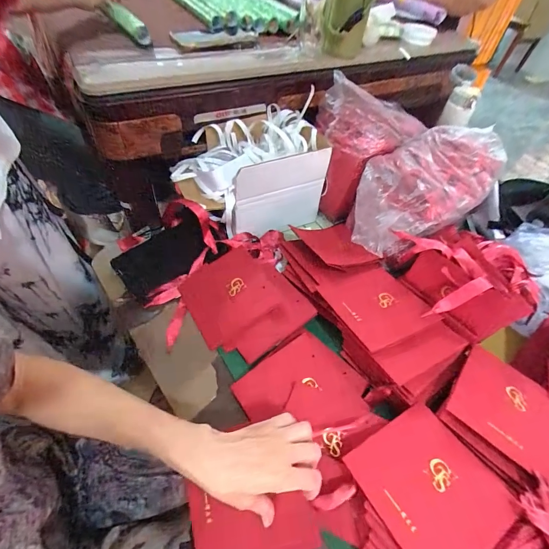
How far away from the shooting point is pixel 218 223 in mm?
600

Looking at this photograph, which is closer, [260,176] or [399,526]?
[399,526]

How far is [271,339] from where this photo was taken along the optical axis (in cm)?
49.0

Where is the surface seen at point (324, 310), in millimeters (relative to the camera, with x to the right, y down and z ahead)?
(80, 58, 507)

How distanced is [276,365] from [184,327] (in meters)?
0.163

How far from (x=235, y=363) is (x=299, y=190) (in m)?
0.322

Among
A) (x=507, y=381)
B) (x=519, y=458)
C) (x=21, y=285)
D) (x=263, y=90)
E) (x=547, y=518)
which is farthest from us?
(x=263, y=90)

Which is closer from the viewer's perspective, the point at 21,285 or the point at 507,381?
the point at 507,381

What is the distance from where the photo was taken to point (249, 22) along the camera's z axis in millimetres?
666

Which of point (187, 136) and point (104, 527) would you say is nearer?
point (104, 527)

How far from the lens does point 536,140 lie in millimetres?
2085

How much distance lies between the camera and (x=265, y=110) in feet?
1.944

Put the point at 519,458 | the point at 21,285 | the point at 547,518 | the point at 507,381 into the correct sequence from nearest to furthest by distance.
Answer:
the point at 547,518, the point at 519,458, the point at 507,381, the point at 21,285

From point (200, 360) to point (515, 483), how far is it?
42.1cm

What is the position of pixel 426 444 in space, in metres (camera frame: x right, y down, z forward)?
(0.184, 0.205, 0.381)

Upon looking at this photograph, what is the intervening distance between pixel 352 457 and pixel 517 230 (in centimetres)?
54.1

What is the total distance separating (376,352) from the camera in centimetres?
42.8

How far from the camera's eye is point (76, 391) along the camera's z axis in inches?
13.32

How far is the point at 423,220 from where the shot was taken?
49.3 cm

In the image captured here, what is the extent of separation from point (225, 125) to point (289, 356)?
435mm

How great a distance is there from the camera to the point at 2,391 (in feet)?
0.995

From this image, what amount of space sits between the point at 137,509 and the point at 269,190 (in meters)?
0.529

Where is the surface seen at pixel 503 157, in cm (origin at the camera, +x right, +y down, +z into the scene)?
(42.9, -22.0, 59.3)
